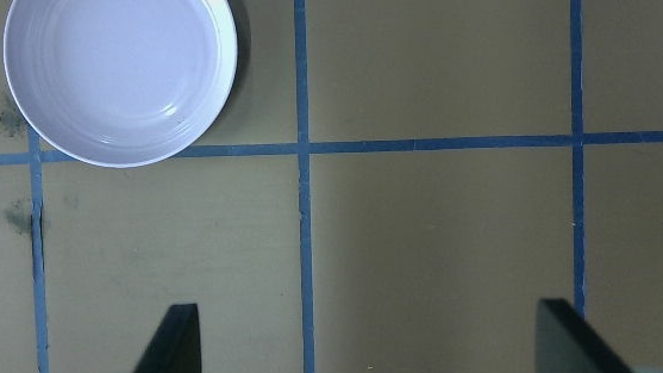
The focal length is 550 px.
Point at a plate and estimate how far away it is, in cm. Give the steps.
Location: (120, 31)
Edge pixels: (4, 48), (236, 48)
Apparent span = 236 - 4 = 232 px
Actual span ≈ 19.6 cm
Distance from the camera = focal length * actual span / apparent span = 550 * 19.6 / 232 = 46.5 cm
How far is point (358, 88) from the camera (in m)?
0.483
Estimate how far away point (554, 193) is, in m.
0.482
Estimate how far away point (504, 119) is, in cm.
48.1
